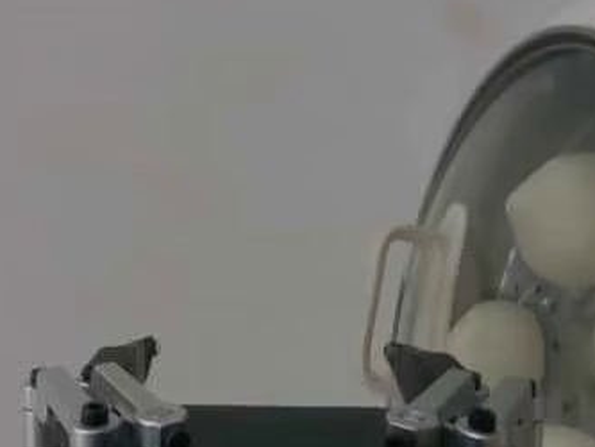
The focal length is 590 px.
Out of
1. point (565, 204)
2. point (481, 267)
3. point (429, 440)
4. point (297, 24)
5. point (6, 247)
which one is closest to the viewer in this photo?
point (429, 440)

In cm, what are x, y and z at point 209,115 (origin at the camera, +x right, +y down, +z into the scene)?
(-10.1, -12.3, 66.5)

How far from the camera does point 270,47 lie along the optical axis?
2.225 ft

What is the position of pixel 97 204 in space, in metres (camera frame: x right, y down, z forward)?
(-0.226, -0.021, 0.647)

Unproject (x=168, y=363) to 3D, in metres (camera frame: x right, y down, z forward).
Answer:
(-0.140, 0.152, 0.632)

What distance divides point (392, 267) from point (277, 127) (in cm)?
20.1

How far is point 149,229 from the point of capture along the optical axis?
25.53 inches

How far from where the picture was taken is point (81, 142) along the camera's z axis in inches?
25.68

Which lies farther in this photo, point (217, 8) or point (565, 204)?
point (217, 8)

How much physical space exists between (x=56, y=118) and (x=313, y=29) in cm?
31.5

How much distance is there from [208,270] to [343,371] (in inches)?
7.17

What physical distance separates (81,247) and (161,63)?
22.9 centimetres

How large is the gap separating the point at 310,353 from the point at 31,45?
1.558 feet

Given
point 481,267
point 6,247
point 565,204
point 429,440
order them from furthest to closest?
1. point 6,247
2. point 481,267
3. point 565,204
4. point 429,440

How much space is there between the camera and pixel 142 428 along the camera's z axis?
151 millimetres

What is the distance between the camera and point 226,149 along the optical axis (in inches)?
26.13

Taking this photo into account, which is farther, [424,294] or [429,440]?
[424,294]

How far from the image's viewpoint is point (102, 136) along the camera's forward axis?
655 millimetres

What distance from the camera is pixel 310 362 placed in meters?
0.642

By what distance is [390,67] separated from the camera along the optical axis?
0.688 metres

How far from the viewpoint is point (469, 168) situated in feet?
1.453

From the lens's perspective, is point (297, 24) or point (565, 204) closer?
point (565, 204)
